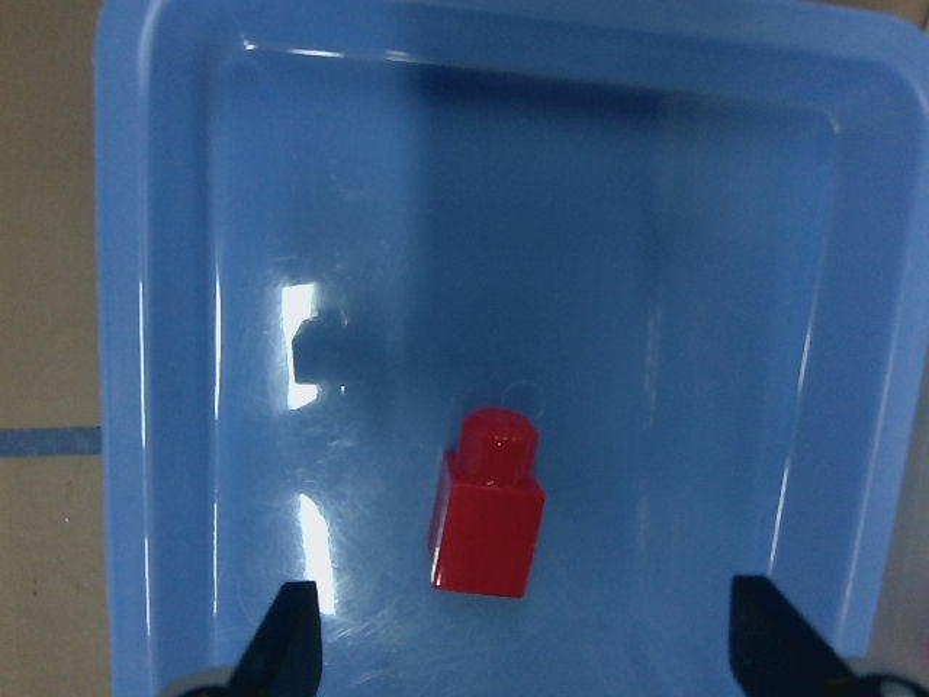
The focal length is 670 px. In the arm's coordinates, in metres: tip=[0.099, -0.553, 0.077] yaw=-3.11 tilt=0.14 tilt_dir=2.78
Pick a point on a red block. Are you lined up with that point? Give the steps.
Red block: at (491, 500)
Going straight down, the gripper lands at: (485, 499)
Error right in the image: about 0.002 m
Error up in the image: about 0.000 m
Image right, in the arm's axes = (cos(yaw), sin(yaw)) = (cos(-3.11), sin(-3.11)) = (-1.000, -0.032)
Image up, in the arm's axes = (-sin(yaw), cos(yaw)) = (0.032, -1.000)
Move = error right * image right + error up * image up = 0.002 * (-1.000, -0.032) + 0.000 * (0.032, -1.000) = (-0.002, 0.000) m
New position = tip + move = (0.099, -0.553) + (-0.002, 0.000) = (0.097, -0.553) m
Distance to move = sqrt((-0.002)^2 + 0.000^2) = 0.002 m
Lined up (within 0.02 m)? 0.002 < 0.02, so yes
